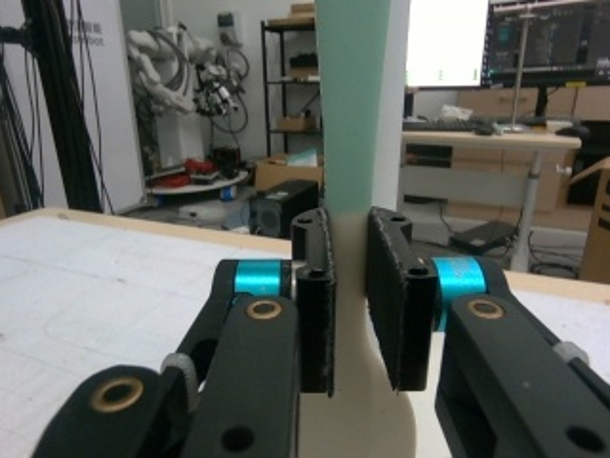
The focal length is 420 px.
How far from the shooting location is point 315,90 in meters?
3.245

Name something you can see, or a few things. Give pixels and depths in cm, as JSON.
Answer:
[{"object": "utensil", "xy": [353, 123], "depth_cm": 9.3}]

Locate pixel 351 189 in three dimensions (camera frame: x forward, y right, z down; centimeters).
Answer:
(9.8, 1.1, -0.9)

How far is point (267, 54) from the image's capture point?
325.2 centimetres

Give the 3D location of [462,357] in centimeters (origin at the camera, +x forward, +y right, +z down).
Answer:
(6.5, 2.5, 2.0)

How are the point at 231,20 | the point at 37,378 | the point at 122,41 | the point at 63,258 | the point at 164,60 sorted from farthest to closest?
the point at 231,20 > the point at 164,60 > the point at 122,41 > the point at 63,258 > the point at 37,378

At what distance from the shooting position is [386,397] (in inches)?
4.45

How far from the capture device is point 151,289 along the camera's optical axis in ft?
1.415

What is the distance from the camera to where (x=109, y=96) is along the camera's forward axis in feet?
7.372

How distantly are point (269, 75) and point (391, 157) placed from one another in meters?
3.297

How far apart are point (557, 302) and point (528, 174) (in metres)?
1.504

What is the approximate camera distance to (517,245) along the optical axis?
5.944 ft

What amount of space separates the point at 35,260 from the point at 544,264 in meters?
1.981

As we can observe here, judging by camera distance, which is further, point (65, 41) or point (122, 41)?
point (122, 41)

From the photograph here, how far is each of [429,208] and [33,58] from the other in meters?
2.115

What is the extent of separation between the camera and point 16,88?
1375mm

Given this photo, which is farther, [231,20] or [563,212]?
[231,20]

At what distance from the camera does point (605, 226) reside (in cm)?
145.2
